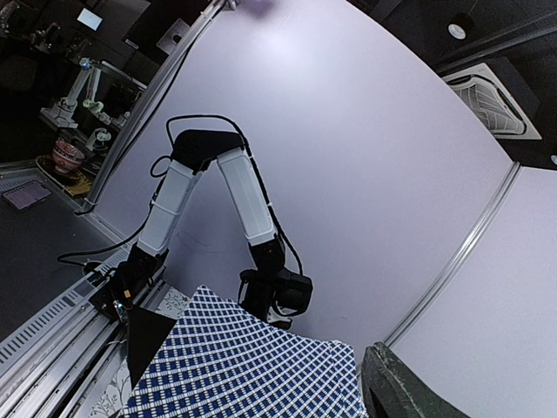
Taking depth into account, the point at x=181, y=195 and the point at x=312, y=326 are 59 cm apart.
Measured from the camera, the point at x=312, y=326 is 87 cm away.
Relative to the camera, the point at x=432, y=274 sits at a depth of 85 cm.
Along the camera's viewing axis, the point at x=210, y=340 is 9 cm out.
The segment joining the point at x=305, y=23 and the point at x=279, y=50 has a length of 11 cm.
A straight line from the point at x=153, y=263 to the point at x=432, y=274 would be 81 cm long.
Measured from the camera, the point at x=279, y=50 is 71 cm away.
